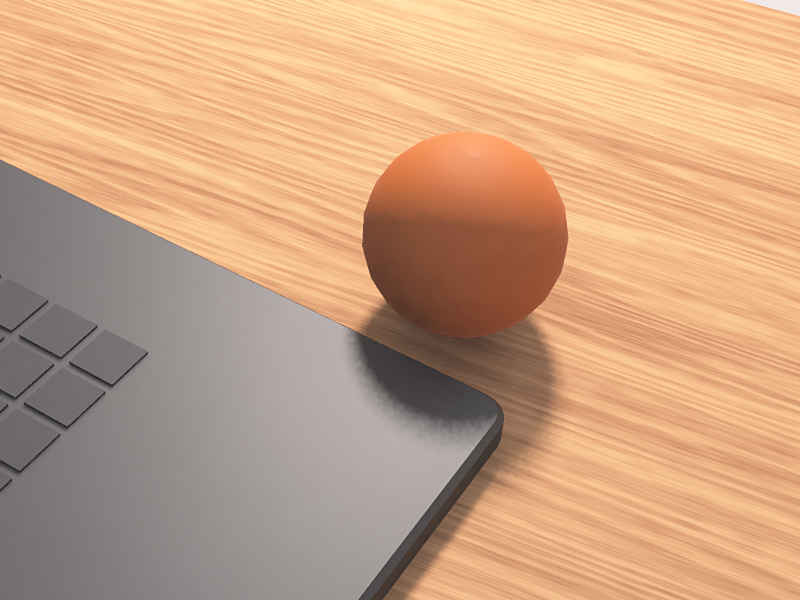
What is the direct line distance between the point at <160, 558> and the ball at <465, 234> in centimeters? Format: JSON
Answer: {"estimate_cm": 12.2}
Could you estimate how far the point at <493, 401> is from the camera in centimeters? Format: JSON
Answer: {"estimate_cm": 40.7}
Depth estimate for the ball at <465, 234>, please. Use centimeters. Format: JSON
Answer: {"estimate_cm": 39.8}
